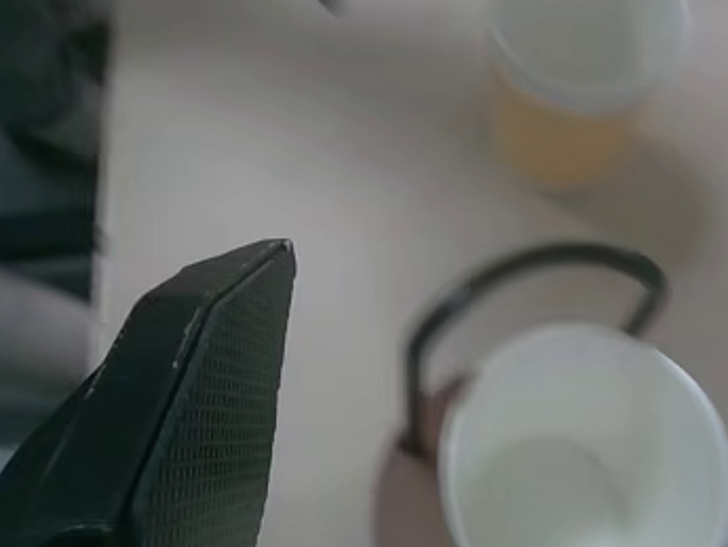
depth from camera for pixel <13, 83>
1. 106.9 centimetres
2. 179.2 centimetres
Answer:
1
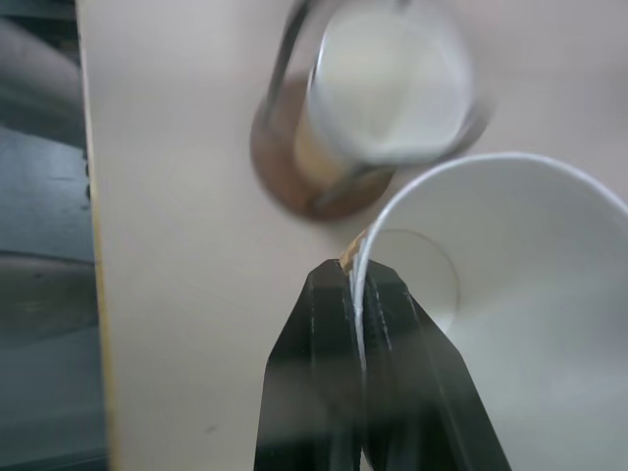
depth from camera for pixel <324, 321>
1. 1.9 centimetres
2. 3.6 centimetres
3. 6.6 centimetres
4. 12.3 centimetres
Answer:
3
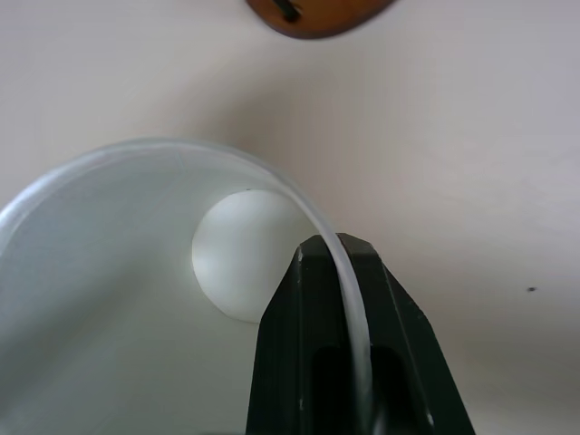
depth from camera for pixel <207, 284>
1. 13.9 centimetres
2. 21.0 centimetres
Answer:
1
